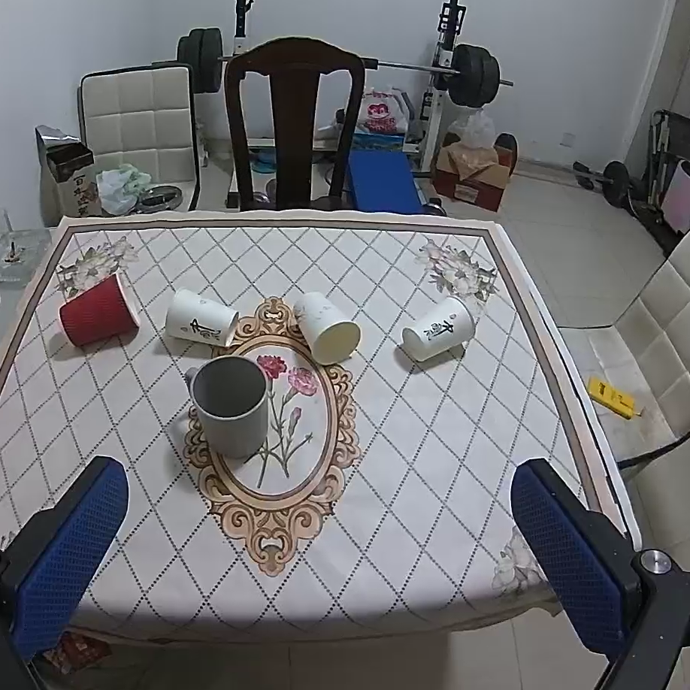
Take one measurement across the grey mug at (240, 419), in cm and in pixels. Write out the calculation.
True size ≈ 12.3 cm
Edges: (217, 357), (254, 454)
Size in the image = √((254 − 217)² + (454 − 357)²) = 104 px
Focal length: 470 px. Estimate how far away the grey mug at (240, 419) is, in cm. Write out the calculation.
Distance = focal length × true size ÷ size in the image = 470 × 12.3 ÷ 104 = 55.6 cm
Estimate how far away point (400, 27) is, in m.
2.04
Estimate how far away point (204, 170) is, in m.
2.40
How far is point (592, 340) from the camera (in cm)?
112.5
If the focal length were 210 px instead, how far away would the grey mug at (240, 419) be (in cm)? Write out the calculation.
Distance = focal length × true size ÷ size in the image = 210 × 12.3 ÷ 104 = 24.8 cm
